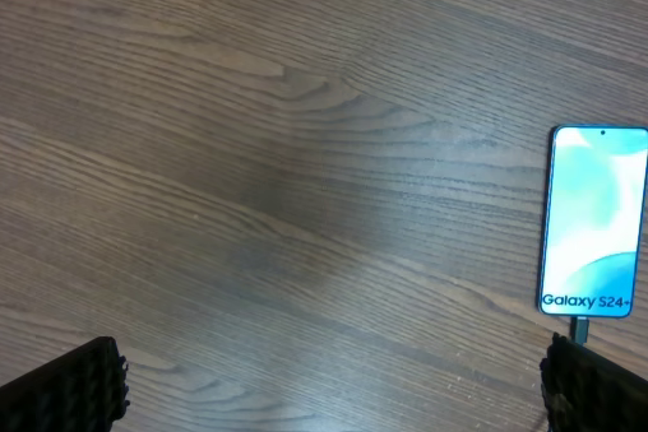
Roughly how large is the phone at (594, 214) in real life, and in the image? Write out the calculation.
Real size ≈ 15.7 cm
Endpoints: (585, 316), (602, 125)
Size in the image = sqrt((602 - 585)^2 + (316 - 125)^2) = 192 px
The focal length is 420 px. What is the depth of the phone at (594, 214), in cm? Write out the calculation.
Depth = focal length * real size / size in the image = 420 * 15.7 / 192 = 34.3 cm
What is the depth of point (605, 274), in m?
0.339
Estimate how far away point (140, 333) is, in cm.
38.0
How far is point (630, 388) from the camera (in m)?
0.069
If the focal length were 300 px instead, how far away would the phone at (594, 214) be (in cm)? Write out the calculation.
Depth = focal length * real size / size in the image = 300 * 15.7 / 192 = 24.5 cm
